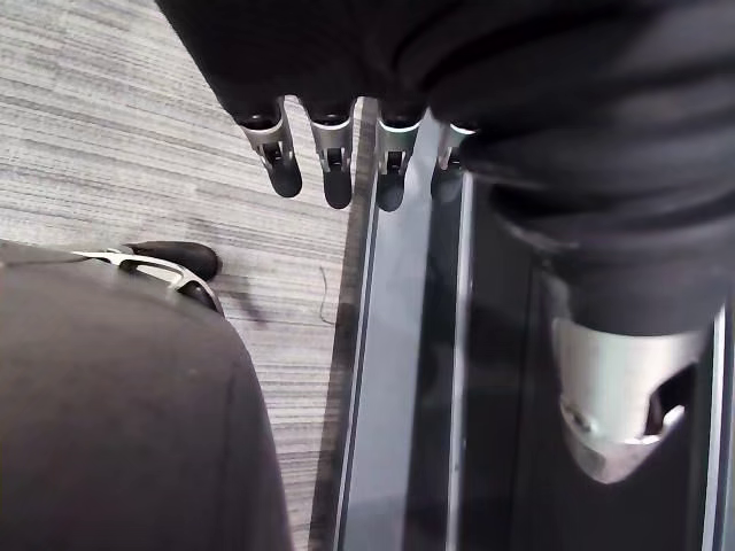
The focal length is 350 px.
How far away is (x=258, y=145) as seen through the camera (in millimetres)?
130

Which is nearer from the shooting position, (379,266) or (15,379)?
(15,379)

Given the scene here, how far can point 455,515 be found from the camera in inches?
21.67

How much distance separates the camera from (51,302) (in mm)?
139

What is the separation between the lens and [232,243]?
563 millimetres

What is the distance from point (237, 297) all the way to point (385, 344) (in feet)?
0.825

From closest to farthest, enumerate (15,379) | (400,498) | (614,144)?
1. (614,144)
2. (15,379)
3. (400,498)

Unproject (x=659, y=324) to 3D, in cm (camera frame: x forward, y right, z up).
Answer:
(6.5, 5.2, -0.7)

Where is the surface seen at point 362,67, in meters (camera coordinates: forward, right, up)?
(0.073, -0.003, 0.045)

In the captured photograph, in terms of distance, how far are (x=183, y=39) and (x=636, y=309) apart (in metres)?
0.104

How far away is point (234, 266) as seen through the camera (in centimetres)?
56.4

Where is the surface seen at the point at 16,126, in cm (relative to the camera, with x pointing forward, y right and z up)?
(45.5, -48.0, 21.1)

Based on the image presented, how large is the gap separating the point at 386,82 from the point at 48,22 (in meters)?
0.684

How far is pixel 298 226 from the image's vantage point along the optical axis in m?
0.608

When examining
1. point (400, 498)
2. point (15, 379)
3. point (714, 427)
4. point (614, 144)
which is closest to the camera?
point (614, 144)

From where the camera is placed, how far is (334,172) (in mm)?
160

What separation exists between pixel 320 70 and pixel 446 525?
2.094 feet

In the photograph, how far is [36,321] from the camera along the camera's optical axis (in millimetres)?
122

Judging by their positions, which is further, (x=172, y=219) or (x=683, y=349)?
(x=172, y=219)

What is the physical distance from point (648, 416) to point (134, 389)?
0.463 ft

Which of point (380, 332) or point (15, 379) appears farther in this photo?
point (380, 332)

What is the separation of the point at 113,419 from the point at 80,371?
0.076ft

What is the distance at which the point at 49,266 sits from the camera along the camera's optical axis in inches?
7.23
